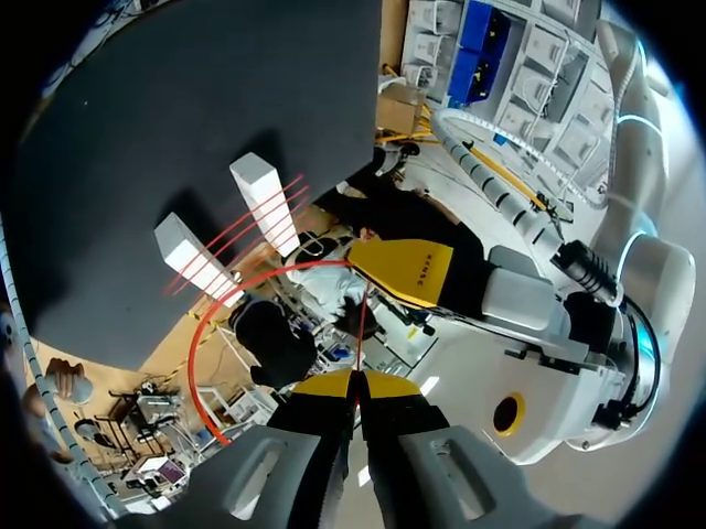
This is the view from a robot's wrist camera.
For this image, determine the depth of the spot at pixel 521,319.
0.075m
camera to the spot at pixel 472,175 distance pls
0.088m
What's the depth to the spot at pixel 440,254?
0.096m
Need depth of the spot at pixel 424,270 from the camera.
0.096m
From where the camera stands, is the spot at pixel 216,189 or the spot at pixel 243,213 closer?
The spot at pixel 216,189
